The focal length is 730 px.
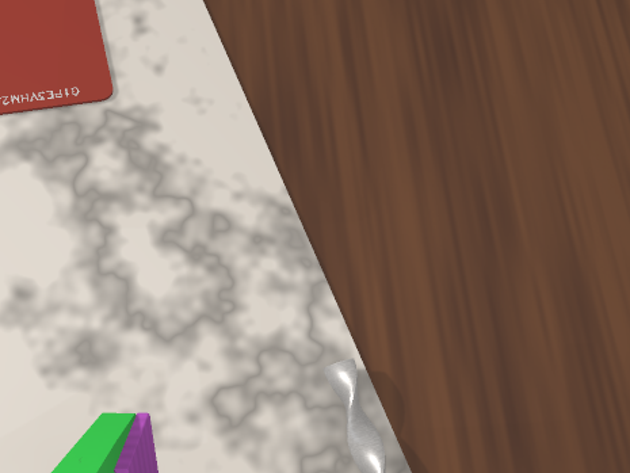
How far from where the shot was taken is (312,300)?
16.3 centimetres

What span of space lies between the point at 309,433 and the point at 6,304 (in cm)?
6.9

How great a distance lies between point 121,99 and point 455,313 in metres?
0.094

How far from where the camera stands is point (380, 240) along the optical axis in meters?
0.172

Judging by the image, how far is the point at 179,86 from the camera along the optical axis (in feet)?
0.595

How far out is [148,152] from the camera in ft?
0.568

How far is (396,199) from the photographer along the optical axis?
6.99 inches

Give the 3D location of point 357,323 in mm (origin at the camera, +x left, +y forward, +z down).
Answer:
(-10, 163, 20)

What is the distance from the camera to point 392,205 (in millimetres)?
177

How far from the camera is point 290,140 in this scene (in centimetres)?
18.0

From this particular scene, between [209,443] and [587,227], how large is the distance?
10.7 centimetres

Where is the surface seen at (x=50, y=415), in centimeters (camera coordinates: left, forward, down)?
(5.2, 14.6, 3.6)

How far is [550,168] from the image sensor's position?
18.7 centimetres

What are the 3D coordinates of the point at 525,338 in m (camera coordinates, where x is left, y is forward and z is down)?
(-0.049, 0.167, 0.024)

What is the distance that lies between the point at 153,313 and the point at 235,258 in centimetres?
2.2

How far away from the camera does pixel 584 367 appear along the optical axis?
16.6 cm
